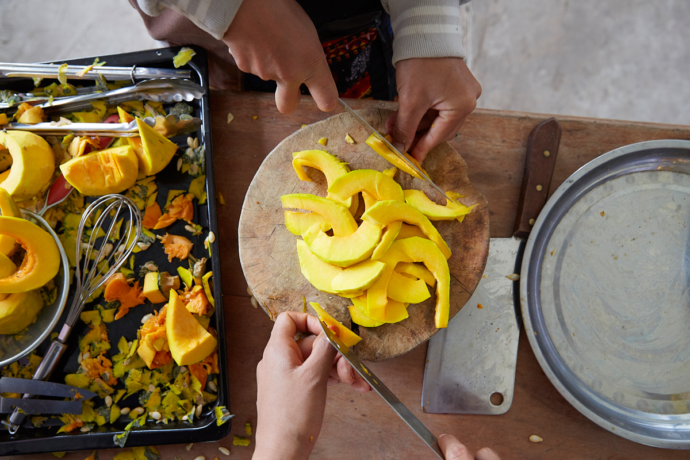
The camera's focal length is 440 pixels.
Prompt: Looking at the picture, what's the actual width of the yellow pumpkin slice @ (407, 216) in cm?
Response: 3.2

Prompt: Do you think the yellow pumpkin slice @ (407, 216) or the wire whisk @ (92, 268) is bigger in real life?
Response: wire whisk

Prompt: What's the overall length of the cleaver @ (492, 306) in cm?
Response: 31.9

